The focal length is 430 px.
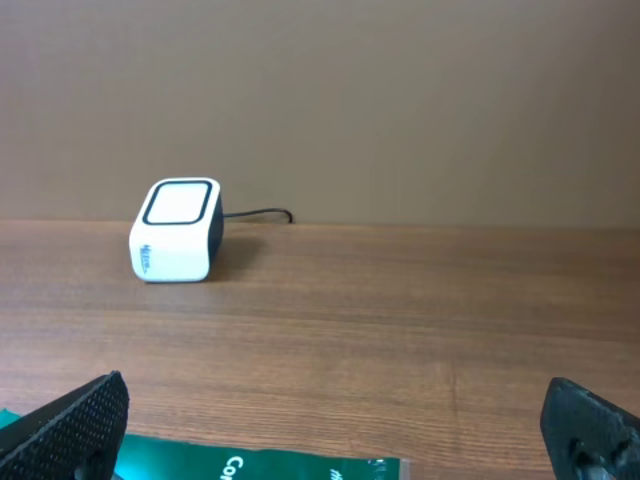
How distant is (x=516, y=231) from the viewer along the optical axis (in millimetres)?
592

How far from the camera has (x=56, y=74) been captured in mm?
589

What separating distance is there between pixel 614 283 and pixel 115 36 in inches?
26.39

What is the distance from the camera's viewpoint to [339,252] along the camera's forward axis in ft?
1.813

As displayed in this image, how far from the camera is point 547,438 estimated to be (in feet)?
0.299

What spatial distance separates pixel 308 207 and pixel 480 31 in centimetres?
31.6

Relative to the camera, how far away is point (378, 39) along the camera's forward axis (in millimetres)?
521

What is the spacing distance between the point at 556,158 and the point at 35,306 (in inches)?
25.52

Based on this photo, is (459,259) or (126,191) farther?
(126,191)

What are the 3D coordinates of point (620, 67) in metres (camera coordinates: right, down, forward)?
(0.361, -0.207, 0.501)

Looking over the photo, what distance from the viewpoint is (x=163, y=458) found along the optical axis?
0.931ft

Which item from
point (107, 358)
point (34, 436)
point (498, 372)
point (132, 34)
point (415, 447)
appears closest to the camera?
point (34, 436)

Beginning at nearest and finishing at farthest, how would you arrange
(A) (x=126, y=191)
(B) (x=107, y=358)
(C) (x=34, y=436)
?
(C) (x=34, y=436) → (B) (x=107, y=358) → (A) (x=126, y=191)

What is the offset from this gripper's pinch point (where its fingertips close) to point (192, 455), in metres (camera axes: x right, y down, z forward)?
(-0.087, 0.107, 0.192)

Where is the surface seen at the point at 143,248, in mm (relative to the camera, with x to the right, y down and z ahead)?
(-194, 10, 483)

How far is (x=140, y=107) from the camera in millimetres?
596

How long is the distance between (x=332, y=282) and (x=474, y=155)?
0.263m

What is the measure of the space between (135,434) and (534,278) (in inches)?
16.65

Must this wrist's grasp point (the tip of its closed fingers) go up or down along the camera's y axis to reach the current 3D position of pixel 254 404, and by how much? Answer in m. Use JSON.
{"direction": "down", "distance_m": 0.092}

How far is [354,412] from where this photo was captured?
323 mm

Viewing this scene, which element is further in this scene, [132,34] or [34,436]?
[132,34]

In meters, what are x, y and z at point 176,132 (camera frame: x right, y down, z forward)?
(-0.199, -0.149, 0.607)

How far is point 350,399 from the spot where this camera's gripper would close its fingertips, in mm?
255

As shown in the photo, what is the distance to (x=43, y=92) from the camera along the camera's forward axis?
0.603 metres

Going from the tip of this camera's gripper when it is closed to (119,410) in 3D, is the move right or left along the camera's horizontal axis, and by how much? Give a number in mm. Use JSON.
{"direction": "left", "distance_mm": 46}

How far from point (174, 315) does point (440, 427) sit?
27.9 cm
